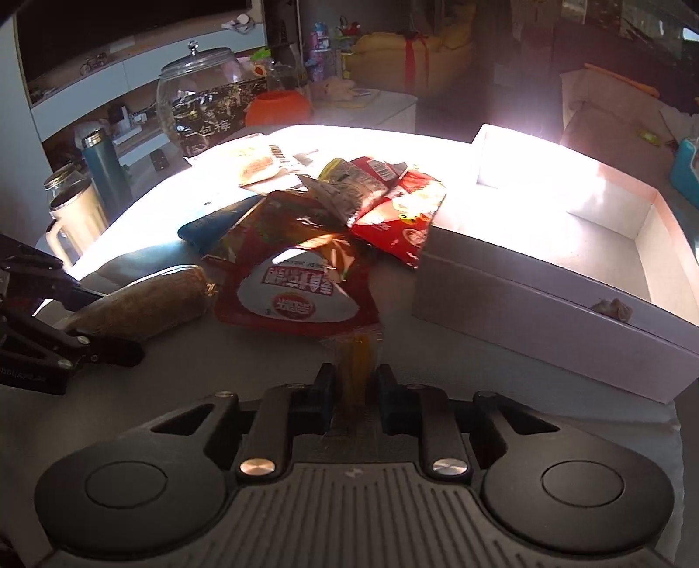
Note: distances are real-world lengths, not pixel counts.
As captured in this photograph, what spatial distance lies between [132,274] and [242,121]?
613 mm

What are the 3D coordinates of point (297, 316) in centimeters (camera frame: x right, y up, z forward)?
(-3.3, -1.2, 18.6)

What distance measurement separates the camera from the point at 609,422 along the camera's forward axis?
140mm

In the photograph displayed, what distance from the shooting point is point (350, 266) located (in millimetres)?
215

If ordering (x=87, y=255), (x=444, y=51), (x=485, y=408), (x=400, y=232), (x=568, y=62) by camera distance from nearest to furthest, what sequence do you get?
1. (x=485, y=408)
2. (x=400, y=232)
3. (x=87, y=255)
4. (x=568, y=62)
5. (x=444, y=51)

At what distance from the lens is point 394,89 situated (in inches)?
62.16

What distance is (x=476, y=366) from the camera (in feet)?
0.576

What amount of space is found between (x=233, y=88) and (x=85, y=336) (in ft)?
2.397

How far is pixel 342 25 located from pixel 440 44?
2.209 metres

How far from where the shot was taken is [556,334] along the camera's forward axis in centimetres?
17.6

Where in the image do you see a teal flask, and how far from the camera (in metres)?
[102, 161], 0.447 metres

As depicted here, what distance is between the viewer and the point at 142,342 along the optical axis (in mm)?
191

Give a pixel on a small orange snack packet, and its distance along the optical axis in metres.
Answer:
(356,362), 0.129 metres

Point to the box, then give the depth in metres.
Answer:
(545, 297), 0.166 metres

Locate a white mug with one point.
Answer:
(76, 214)

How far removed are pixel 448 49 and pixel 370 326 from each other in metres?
1.886

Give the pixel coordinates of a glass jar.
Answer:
(201,101)

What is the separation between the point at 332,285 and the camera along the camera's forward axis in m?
0.194

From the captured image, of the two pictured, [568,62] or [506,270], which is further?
[568,62]

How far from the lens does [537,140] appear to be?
26.3 centimetres

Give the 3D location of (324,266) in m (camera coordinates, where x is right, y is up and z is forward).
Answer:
(-0.018, 0.018, 0.201)

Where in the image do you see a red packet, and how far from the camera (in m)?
[297, 284], 0.192 m

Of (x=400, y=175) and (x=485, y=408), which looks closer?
(x=485, y=408)
